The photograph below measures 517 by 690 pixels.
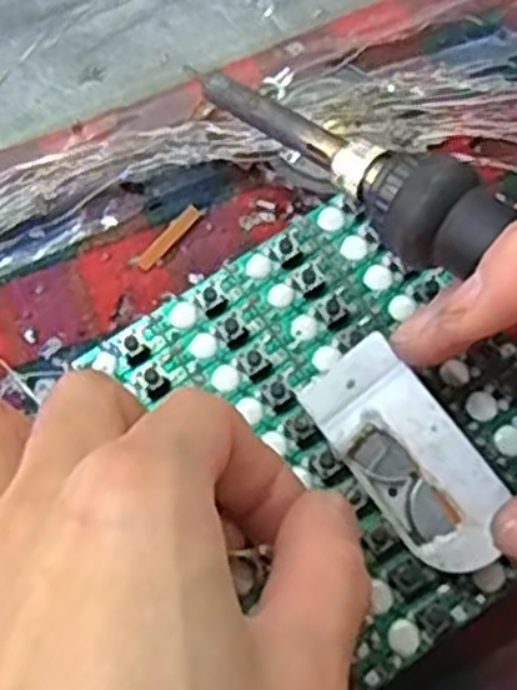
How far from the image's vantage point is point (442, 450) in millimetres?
208

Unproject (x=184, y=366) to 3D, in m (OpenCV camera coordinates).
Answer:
(-0.017, 0.005, 0.227)

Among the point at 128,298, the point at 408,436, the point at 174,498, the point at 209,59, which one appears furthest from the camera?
the point at 209,59

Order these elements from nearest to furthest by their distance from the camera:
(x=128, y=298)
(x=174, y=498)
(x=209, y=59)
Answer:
(x=174, y=498) < (x=128, y=298) < (x=209, y=59)

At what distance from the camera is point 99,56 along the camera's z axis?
10.95 inches

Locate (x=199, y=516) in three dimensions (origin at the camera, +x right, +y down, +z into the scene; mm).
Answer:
(-9, 26, 149)

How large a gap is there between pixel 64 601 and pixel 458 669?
11.1 centimetres

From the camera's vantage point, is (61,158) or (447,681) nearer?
(447,681)

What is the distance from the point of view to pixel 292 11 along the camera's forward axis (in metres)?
0.28

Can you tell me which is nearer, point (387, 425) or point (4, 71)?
point (387, 425)

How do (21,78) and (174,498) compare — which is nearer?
(174,498)

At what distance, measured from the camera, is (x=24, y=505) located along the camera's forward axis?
0.16 meters

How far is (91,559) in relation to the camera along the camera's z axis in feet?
0.46

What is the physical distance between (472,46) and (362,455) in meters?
0.13

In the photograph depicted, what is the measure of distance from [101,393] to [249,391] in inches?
1.77

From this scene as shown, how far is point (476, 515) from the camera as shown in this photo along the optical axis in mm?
204

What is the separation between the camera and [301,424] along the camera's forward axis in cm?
22.0

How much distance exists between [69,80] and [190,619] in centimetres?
18.6

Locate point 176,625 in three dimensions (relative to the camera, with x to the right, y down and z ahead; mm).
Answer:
(-11, 37, 134)

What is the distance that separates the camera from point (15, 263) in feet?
0.83

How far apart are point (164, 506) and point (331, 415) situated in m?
0.07

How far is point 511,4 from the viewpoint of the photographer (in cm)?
27.4
